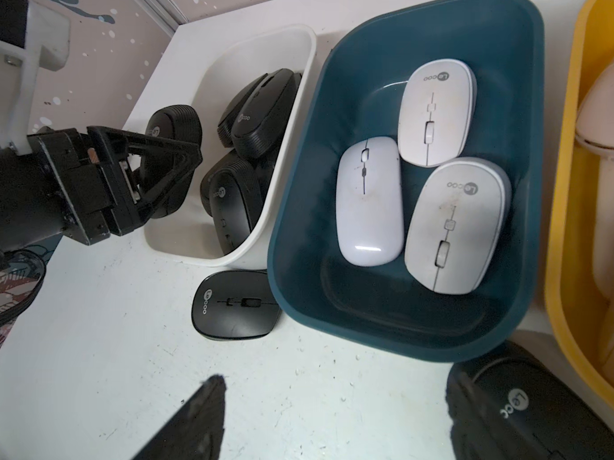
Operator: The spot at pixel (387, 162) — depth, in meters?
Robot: about 0.246 m
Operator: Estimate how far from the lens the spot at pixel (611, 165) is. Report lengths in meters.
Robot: about 0.164 m
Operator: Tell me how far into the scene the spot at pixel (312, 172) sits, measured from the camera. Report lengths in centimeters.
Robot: about 25.3 cm
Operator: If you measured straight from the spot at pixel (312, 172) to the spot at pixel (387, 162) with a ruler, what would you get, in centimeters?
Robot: about 6.4 cm
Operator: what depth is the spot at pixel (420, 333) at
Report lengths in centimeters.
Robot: about 20.6 cm
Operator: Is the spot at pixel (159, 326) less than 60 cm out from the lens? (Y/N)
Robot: Y
